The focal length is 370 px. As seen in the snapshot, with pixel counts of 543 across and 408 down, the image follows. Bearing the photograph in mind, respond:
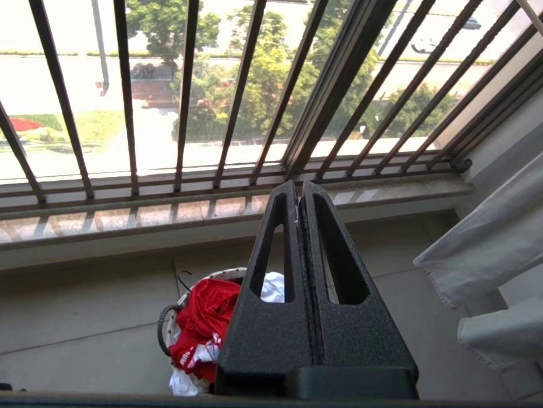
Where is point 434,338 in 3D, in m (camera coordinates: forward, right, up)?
(1.539, 0.682, -0.565)

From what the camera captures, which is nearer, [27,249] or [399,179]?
[27,249]

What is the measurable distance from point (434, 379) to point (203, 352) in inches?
41.08

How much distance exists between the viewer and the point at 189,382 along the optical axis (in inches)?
35.51

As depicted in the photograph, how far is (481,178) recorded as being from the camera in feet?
5.226

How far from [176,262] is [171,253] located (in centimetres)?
4.3

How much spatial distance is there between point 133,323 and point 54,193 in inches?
20.89

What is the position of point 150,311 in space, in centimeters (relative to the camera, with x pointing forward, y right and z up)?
(133.5, -45.1, -39.6)

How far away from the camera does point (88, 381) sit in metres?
1.178

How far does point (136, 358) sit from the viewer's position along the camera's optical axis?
1.252 meters

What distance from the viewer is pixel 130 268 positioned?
54.59 inches

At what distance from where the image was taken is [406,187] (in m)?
1.567

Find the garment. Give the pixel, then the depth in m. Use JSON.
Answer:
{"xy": [205, 318], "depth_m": 0.951}

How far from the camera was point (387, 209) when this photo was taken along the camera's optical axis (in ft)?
5.498

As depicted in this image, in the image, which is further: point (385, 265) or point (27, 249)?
point (385, 265)

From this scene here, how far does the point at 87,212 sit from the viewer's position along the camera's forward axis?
115.2cm

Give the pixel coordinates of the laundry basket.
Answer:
[166,326]

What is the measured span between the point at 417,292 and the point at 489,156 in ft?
2.113
